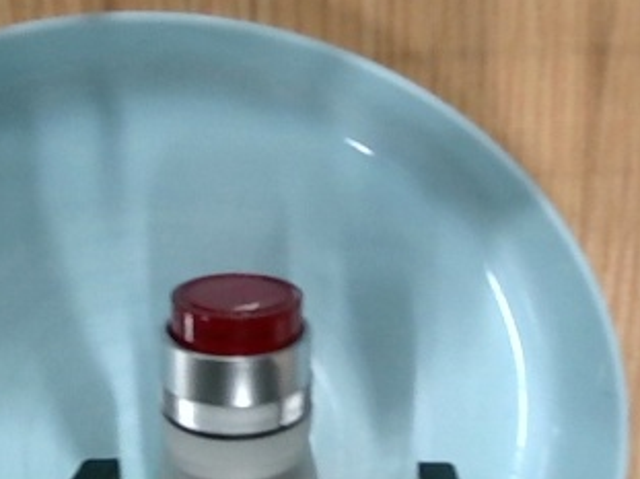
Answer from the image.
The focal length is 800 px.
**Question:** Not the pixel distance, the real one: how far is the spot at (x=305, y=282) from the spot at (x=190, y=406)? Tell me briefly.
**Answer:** 3.6 cm or so.

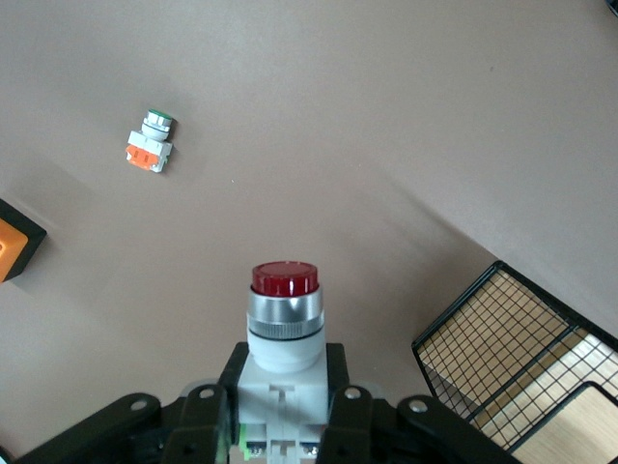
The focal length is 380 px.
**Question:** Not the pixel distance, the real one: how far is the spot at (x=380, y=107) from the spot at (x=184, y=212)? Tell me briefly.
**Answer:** 26.0 cm or so.

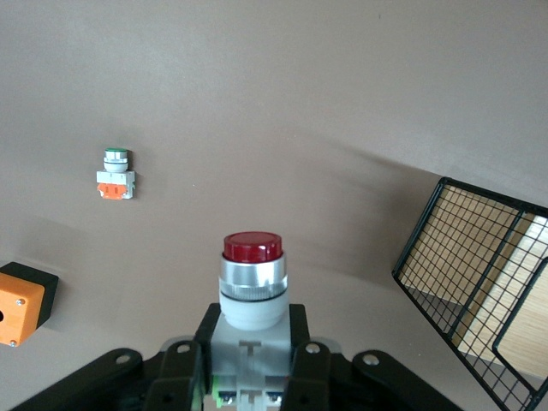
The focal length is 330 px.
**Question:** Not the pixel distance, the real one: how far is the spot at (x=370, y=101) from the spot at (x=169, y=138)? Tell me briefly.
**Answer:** 26.3 cm or so.

